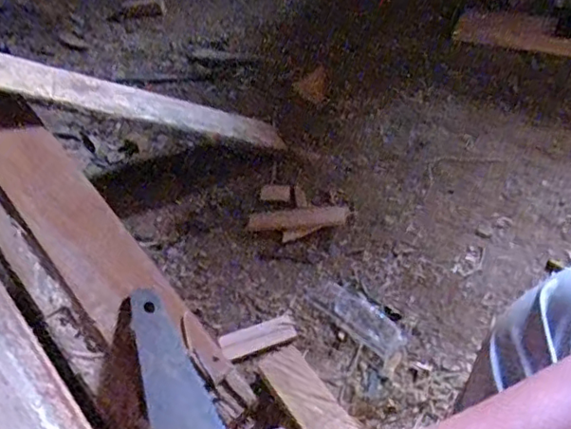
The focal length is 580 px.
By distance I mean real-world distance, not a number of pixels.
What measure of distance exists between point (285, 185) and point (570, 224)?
40.0 centimetres

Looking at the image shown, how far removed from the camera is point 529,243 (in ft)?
2.531

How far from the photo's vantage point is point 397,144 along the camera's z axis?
3.082 feet

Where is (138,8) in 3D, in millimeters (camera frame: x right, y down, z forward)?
(-318, -445, 1256)

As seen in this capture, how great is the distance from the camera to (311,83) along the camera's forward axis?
103.3 centimetres

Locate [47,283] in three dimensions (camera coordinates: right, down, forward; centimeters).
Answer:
(-26.5, 7.7, 64.8)

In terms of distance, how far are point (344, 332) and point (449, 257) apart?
7.12 inches

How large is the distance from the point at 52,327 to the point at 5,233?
0.469 ft

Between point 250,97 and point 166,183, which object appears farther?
point 250,97

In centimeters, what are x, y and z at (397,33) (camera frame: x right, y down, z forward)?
(18.6, -29.9, 96.5)

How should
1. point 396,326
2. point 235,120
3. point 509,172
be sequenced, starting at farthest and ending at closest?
point 235,120 → point 509,172 → point 396,326

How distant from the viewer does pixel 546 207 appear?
0.805 metres

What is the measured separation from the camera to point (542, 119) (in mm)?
1014

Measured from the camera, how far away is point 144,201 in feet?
2.824

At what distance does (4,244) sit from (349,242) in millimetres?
434

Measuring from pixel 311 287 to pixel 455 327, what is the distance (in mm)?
183

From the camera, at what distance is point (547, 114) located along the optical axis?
0.987 metres

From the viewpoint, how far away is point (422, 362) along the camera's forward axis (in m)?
0.662

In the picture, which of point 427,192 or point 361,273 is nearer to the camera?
point 361,273

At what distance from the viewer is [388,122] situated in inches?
39.15

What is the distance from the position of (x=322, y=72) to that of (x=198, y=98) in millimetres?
256

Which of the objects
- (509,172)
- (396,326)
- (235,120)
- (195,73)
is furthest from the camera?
(195,73)

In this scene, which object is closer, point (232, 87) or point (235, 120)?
point (235, 120)
